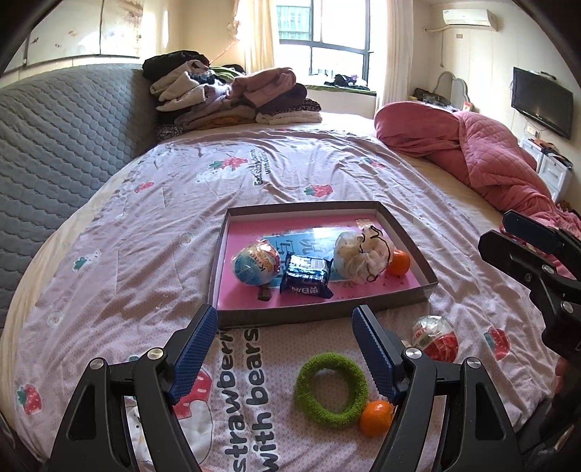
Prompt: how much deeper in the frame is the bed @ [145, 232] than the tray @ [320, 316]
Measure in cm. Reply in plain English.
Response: By about 13.1 cm.

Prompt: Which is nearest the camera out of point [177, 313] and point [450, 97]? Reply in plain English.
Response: Point [177, 313] is closest.

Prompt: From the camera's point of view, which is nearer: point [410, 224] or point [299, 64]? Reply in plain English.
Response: Point [410, 224] sits closer.

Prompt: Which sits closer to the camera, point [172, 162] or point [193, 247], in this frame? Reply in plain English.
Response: Point [193, 247] is closer.

